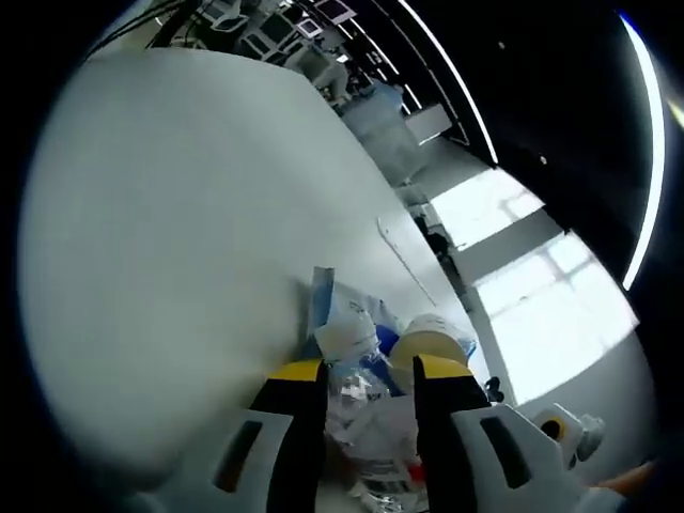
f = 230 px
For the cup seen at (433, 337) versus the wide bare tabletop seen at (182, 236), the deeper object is the cup.
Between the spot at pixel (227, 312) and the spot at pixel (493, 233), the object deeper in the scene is the spot at pixel (493, 233).
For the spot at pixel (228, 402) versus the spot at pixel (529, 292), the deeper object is the spot at pixel (529, 292).
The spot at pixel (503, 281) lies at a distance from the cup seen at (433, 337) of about 9.8 feet.
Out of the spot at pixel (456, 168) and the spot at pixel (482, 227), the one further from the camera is the spot at pixel (456, 168).
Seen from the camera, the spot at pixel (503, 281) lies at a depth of 8.4 feet.
